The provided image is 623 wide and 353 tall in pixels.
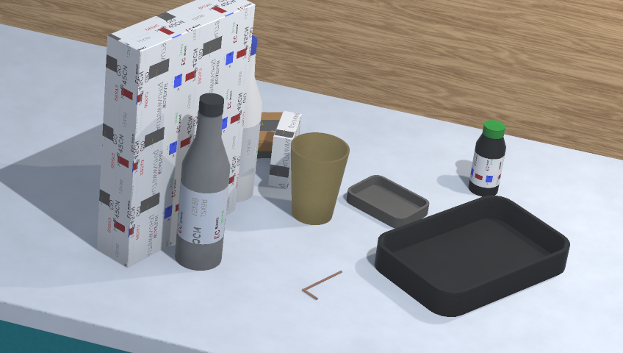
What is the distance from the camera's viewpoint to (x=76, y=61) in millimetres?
2622

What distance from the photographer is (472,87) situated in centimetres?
280.8

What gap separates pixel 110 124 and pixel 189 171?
112mm

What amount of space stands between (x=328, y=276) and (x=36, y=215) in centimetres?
39.2

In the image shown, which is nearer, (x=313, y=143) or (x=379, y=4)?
(x=313, y=143)

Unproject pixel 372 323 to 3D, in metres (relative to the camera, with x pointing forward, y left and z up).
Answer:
(2.118, -0.075, -0.180)

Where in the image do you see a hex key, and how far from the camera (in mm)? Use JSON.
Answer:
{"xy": [318, 282], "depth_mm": 2176}

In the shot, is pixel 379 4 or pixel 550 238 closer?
pixel 550 238

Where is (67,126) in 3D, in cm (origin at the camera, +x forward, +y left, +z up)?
(245.1, 34.7, 7.2)

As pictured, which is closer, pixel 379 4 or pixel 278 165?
pixel 278 165

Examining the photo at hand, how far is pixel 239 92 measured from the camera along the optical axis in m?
2.202

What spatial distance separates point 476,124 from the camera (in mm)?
2838

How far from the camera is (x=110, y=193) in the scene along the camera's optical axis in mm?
2134

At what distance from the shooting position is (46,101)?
2505 millimetres

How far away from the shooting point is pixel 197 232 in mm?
2146

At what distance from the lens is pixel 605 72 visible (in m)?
2.735

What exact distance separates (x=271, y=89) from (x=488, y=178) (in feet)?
1.315

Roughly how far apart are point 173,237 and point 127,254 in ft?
0.274

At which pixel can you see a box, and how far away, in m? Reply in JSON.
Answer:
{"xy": [166, 117], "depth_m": 2.100}
